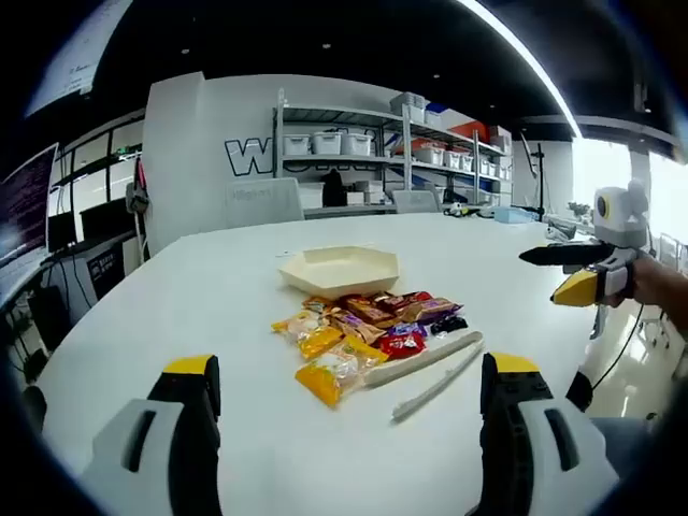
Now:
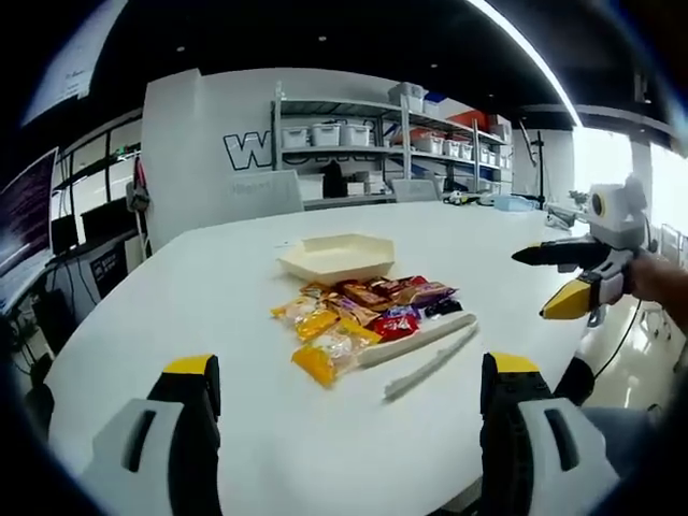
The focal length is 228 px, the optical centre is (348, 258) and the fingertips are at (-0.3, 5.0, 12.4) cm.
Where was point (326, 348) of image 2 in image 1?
[331, 368]
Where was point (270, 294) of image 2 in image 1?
[271, 306]
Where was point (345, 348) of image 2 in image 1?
[352, 368]
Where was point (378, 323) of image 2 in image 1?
[384, 340]
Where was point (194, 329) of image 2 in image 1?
[192, 335]
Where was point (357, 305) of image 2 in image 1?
[362, 322]
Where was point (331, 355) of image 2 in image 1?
[337, 375]
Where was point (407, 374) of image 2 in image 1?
[415, 396]
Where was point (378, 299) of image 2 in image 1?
[383, 315]
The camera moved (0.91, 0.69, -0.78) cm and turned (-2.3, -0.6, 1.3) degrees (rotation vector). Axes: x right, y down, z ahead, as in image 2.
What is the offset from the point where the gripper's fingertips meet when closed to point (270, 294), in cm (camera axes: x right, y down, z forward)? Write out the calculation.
Same point in image 1: (271, 306)
Lens distortion: small
Corrected for the turn = (271, 306) rotated by (2.3, 0.6, -1.3) degrees = (275, 298)
Disparity in x = 275 - 270 = 5 px, too small to triangulate
Depth: about 32.7 cm
Right of the camera: about -11.8 cm
Down from the camera: about 5.3 cm
Offset = (right, down, depth) - fingertips = (-11.8, 5.3, 32.7) - (-0.3, 5.0, 12.4) = (-11.5, 0.3, 20.3) cm
Between the fingers? no
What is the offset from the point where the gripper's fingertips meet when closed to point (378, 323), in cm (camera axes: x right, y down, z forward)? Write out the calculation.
Same point in image 1: (384, 340)
Lens distortion: small
Corrected for the turn = (384, 340) rotated by (2.3, 0.6, -1.3) degrees = (388, 329)
Disparity in x = 388 - 378 = 10 px
Pixels from centre = 388 - 348 = 40 px
Depth = (focal length * move right - pixels from centre * move ahead) / disparity = (228 * 0.91 - 40 * (-0.78)) / 10 = (207.48 - (-31.2)) / 10 = 238.68 / 10 = 23.9 cm
Right of the camera: about 3.3 cm
Down from the camera: about 7.0 cm
Offset = (right, down, depth) - fingertips = (3.3, 7.0, 23.9) - (-0.3, 5.0, 12.4) = (3.6, 2.0, 11.5) cm
Between the fingers? no
